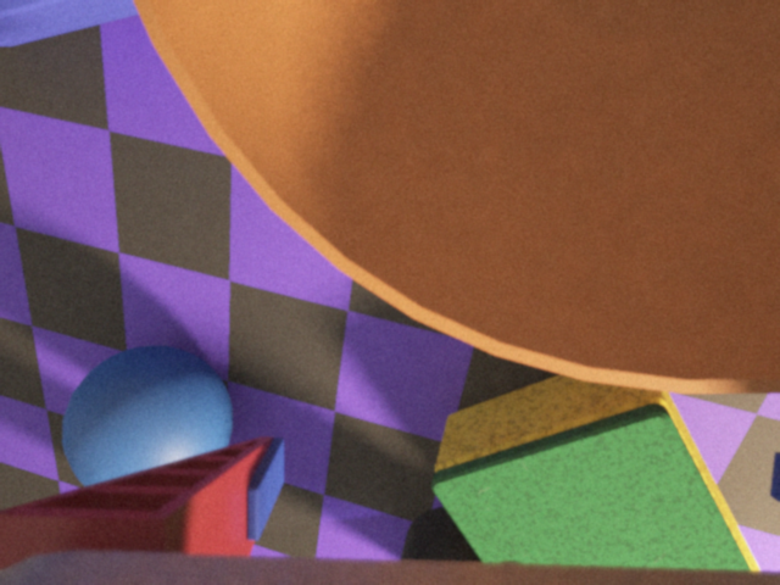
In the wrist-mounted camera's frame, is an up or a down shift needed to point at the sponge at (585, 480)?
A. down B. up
A
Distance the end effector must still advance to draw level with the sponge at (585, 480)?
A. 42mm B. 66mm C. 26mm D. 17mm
A
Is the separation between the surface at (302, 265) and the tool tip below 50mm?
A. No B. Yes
A
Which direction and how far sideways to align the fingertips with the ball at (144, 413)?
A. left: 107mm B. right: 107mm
A
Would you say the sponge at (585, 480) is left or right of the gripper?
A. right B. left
A
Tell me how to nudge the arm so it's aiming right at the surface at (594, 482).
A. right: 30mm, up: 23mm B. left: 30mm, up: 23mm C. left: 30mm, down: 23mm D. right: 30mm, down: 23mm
D
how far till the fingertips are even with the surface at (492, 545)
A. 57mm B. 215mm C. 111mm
A
